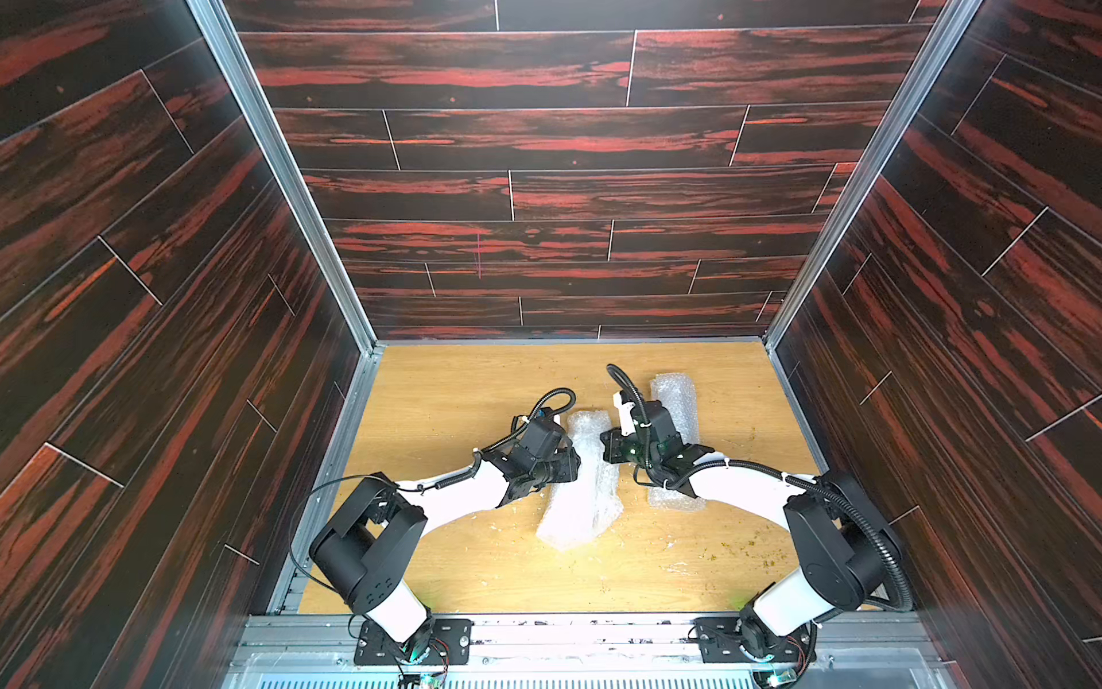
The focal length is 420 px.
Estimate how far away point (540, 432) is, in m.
0.697
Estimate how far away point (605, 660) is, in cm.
73.4
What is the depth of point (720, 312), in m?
1.185
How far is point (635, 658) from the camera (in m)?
0.735
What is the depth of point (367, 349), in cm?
124.8
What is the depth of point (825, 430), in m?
1.023
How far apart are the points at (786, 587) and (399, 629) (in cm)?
54.4
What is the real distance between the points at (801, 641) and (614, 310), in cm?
82.2
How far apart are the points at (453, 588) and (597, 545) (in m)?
0.296
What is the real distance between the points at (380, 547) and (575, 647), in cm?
48.3
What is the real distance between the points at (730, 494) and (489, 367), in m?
0.746
